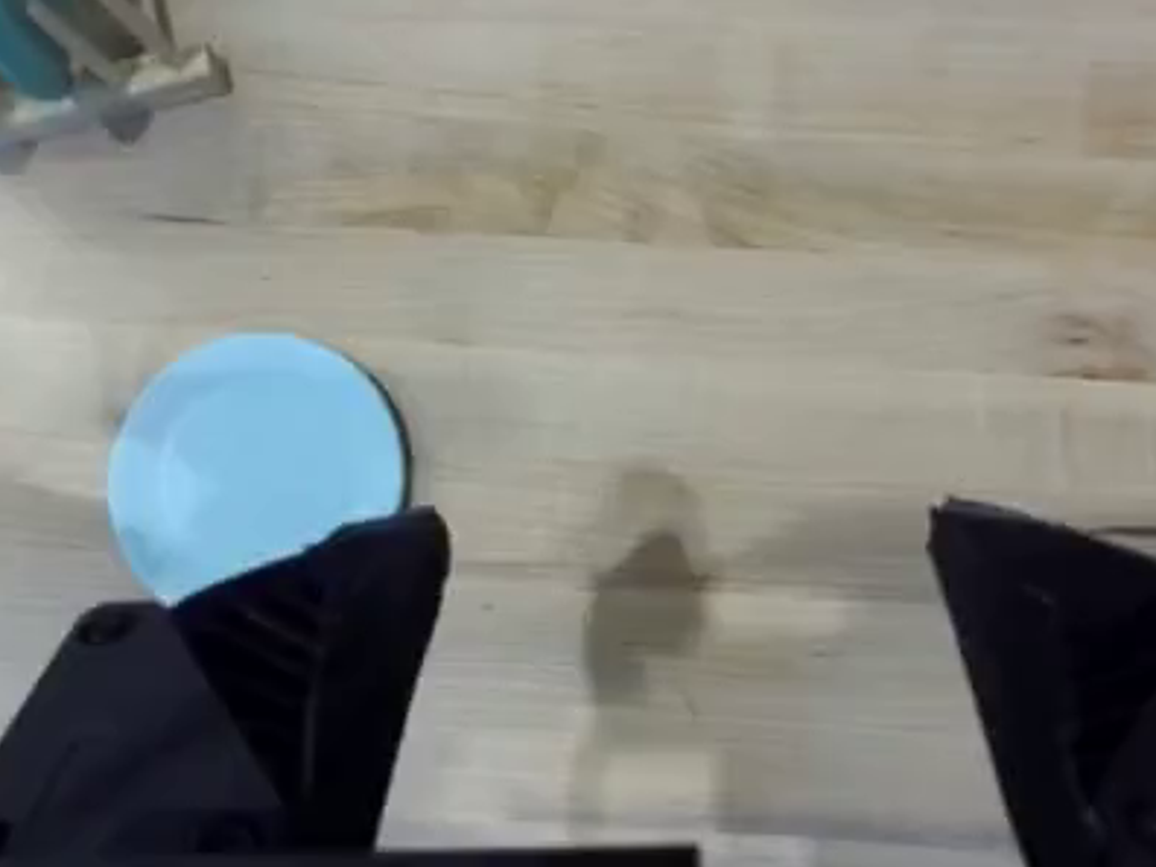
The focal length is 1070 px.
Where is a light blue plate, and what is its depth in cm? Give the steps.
Location: (264, 448)
Edge pixels: (109, 506), (382, 395)
Apparent size = sqrt((382 - 109)^2 + (506 - 395)^2) = 295 px
Real size ≈ 11.5 cm
Depth = focal length * real size / apparent size = 1070 * 11.5 / 295 = 41.7 cm
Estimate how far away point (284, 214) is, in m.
0.434
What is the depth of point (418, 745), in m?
0.404
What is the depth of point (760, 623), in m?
0.406
